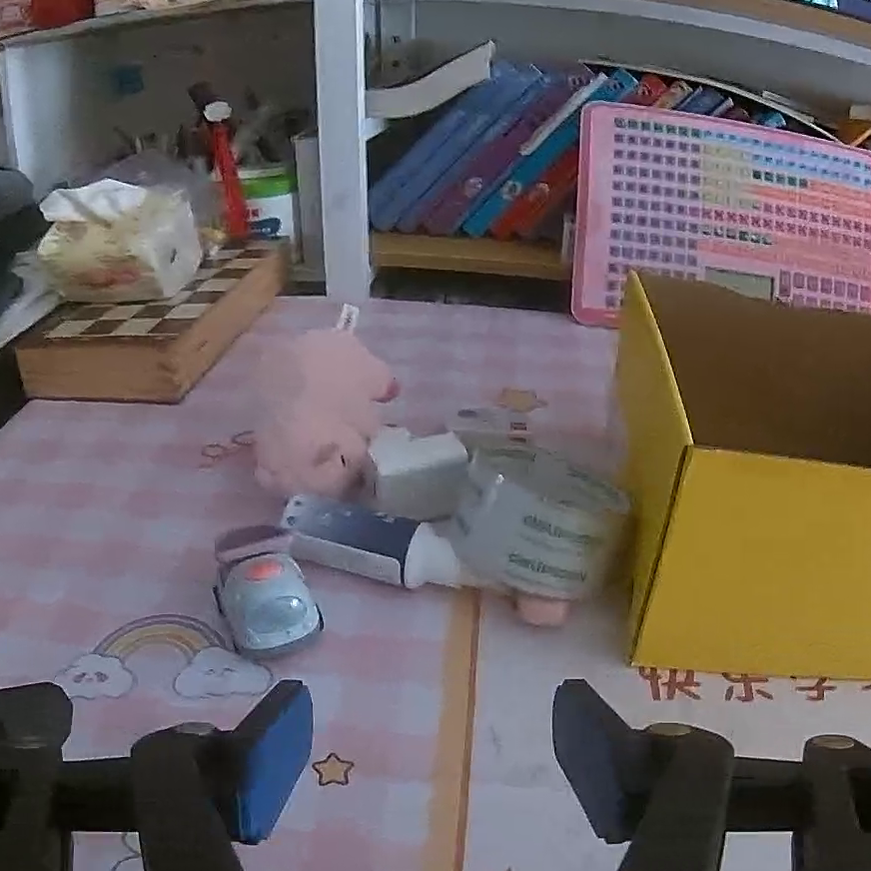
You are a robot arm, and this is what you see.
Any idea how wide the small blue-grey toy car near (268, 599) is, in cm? 4.2
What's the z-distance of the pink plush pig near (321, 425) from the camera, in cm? 39.8
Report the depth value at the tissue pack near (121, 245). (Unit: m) 0.529
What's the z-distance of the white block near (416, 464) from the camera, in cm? 39.3
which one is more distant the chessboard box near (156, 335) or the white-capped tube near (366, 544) chessboard box
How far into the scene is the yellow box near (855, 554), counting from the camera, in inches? 11.1
